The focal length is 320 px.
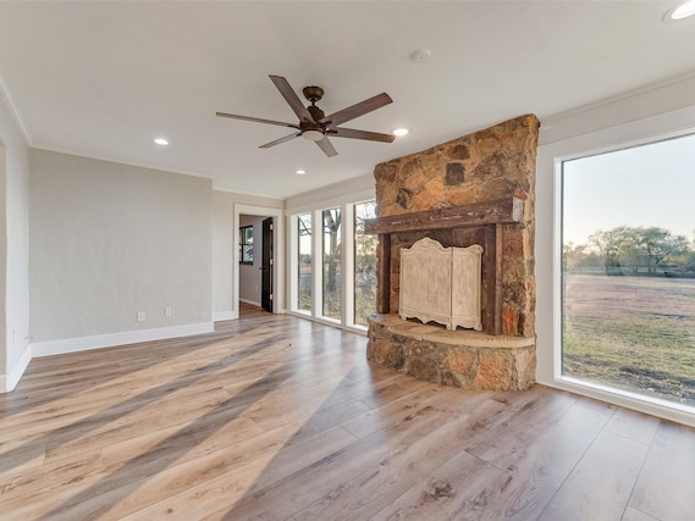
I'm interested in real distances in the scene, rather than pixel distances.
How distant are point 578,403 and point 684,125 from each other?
90.6 inches

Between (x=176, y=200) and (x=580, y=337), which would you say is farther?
(x=176, y=200)

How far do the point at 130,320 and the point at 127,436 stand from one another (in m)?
2.77

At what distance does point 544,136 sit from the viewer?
310 cm

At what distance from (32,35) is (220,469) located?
2849 mm

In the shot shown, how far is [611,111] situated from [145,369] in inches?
200

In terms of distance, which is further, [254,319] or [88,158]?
[254,319]

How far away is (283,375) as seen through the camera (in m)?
3.28

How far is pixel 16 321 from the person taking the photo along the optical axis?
10.1ft

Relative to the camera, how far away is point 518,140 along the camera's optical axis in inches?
122

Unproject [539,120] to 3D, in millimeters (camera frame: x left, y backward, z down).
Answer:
(-1823, -3104, -1341)

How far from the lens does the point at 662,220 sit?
8.67 feet

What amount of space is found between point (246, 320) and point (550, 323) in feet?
16.2

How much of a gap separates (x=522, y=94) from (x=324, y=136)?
65.3 inches

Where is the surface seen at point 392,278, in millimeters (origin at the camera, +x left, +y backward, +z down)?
(-595, -4284, 249)

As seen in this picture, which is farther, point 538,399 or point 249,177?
point 249,177

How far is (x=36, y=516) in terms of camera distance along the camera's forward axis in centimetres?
145

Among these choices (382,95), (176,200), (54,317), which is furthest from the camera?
(176,200)

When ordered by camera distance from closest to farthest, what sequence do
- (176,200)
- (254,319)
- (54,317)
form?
(54,317) → (176,200) → (254,319)

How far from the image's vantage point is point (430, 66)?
2.24 metres

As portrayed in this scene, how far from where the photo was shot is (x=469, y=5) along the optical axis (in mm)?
1715

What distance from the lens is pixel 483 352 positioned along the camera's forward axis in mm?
3028

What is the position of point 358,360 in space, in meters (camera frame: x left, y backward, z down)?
(-0.12, -3.79, 1.20)
